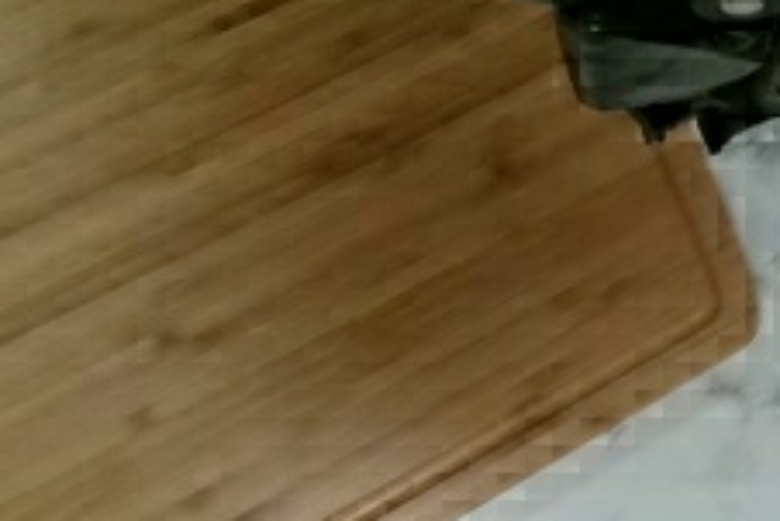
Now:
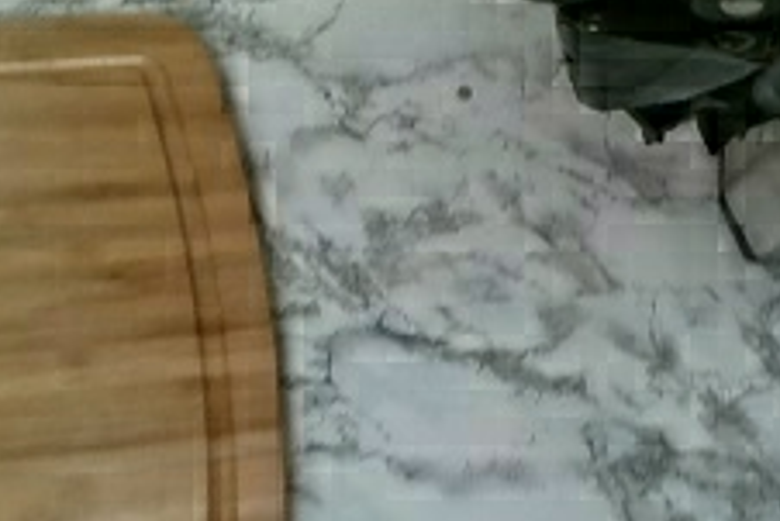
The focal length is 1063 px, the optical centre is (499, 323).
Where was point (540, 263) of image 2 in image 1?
out of view
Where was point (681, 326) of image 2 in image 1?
out of view
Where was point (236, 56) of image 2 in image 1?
out of view
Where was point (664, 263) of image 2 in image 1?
out of view
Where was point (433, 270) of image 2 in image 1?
out of view
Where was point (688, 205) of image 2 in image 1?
out of view
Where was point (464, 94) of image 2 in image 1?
out of view
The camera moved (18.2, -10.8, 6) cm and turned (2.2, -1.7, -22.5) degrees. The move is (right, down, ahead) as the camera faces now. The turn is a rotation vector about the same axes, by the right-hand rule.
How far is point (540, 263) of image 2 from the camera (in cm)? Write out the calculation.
In image 1: out of view, so can't triangulate
Estimated depth ≈ 42.4 cm
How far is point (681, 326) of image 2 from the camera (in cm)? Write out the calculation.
In image 1: out of view, so can't triangulate
Estimated depth ≈ 42.8 cm
